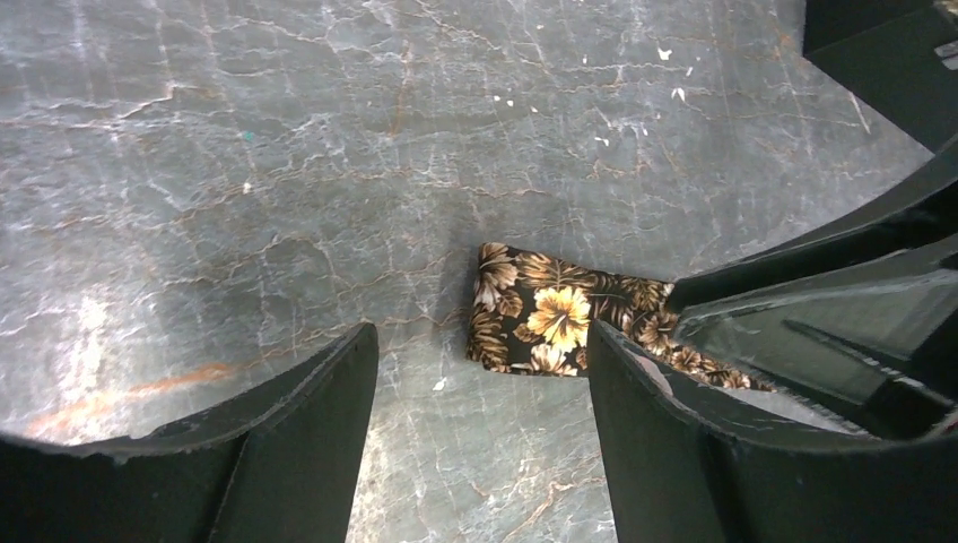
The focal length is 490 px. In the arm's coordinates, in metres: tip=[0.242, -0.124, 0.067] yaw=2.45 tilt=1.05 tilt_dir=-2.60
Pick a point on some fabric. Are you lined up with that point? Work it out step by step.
Fabric: pixel (540, 294)
Where the gripper would land if lowered straight down: (410, 329)
Gap right in the image ≈ 0.038 m
Gap up in the image ≈ 0.013 m
Image right, in the arm's axes = (cos(yaw), sin(yaw)) = (cos(2.45), sin(2.45)) = (-0.770, 0.638)
Image up, in the arm's axes = (-sin(yaw), cos(yaw)) = (-0.638, -0.770)
Move = gap right * image right + gap up * image up = 0.038 * (-0.770, 0.638) + 0.013 * (-0.638, -0.770) = (-0.038, 0.014) m
Target = tip + move = (0.242, -0.124) + (-0.038, 0.014) = (0.204, -0.110) m
Length of the move = sqrt((-0.038)^2 + 0.014^2) = 0.040 m
Lined up (within 0.02 m)? 0.040 >= 0.02, so no
